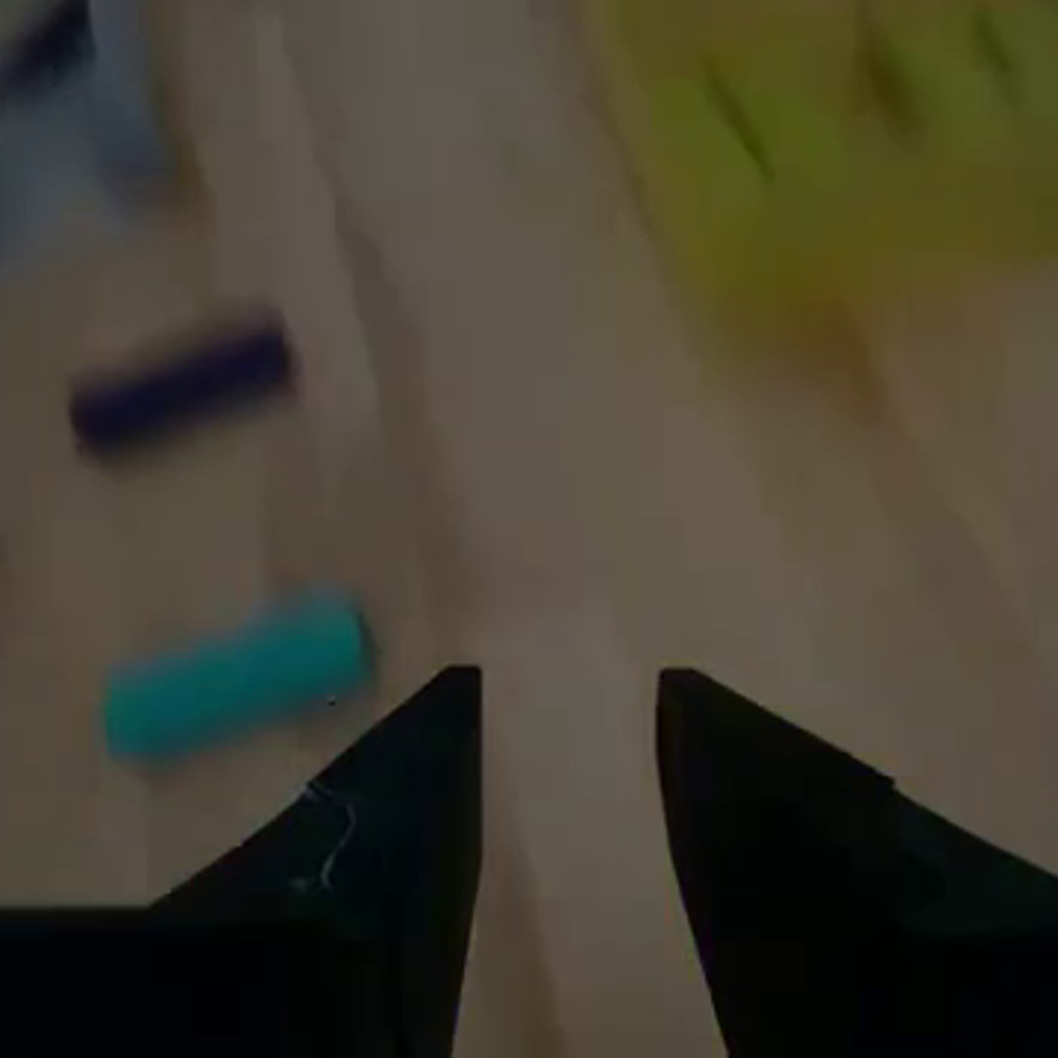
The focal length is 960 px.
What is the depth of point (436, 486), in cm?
28.9
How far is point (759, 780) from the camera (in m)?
0.08
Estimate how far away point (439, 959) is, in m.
0.07
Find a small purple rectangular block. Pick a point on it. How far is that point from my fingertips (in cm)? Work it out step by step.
Where the fingertips would meet: at (577, 697), depth: about 10.9 cm
Small purple rectangular block: at (139, 407), depth: about 31.9 cm
Ahead = object depth - fingertip depth = 31.9 - 10.9 = 21.0 cm
Right of the fingertips: about -12.6 cm
Down from the fingertips: about -6.1 cm
Distance = sqrt(ahead^2 + right^2 + down^2) = sqrt(21.0^2 + (-12.6)^2 + (-6.1)^2) = 25.2 cm
